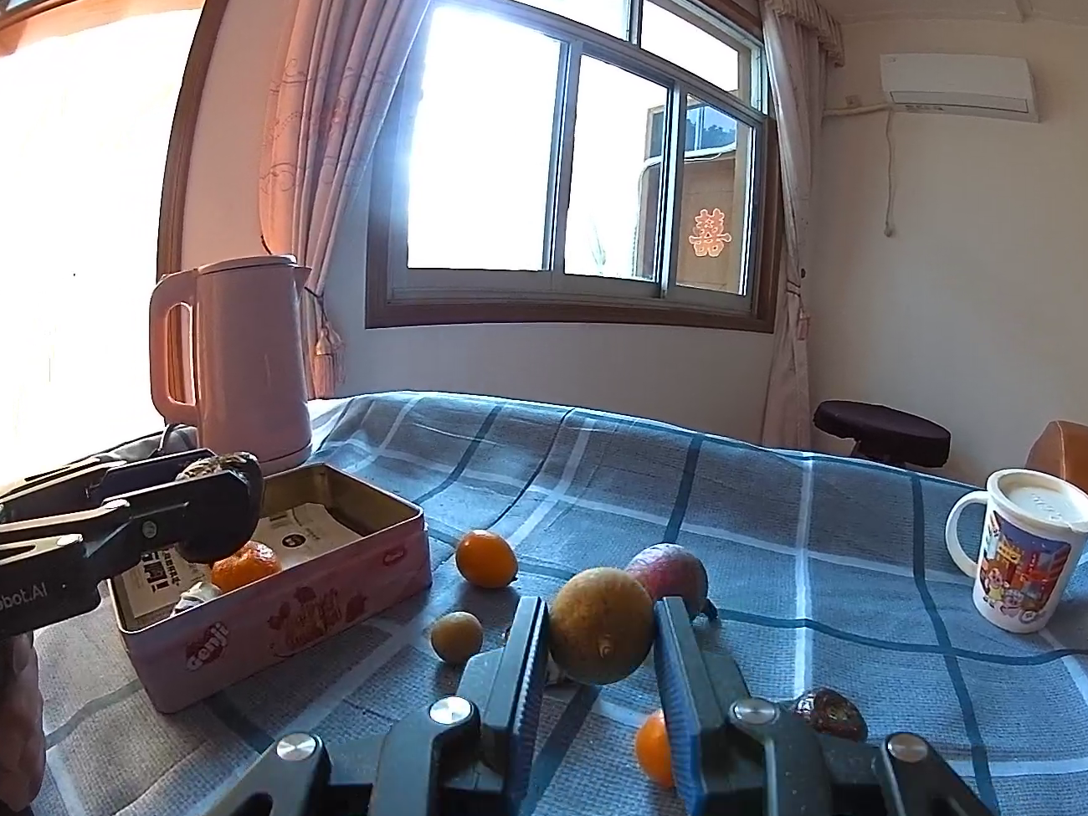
> Suppose the mug were placed in the pink kettle's spot. Would it appear smaller in the camera image than it does now?
yes
> Turn the picture a quarter turn clockwise: would the purple fruit at column 666, row 569 be below or above the mug?
above
> If you scanned the image starting at its right edge, which would you reach last, the purple fruit at column 666, row 569 or the mug?
the purple fruit
> If the image were displayed upside down on a monitor, which of the mug or the pink kettle would a viewer see further down the screen?
the pink kettle
> Suppose the pink kettle gets bumped rightward in the photo. Does that move it toward the centre?
yes
> Seen from the camera, does reaching the brown fruit at column 601, row 618 from its left put the hand between the pink kettle and the brown fruit at column 601, row 618?
yes
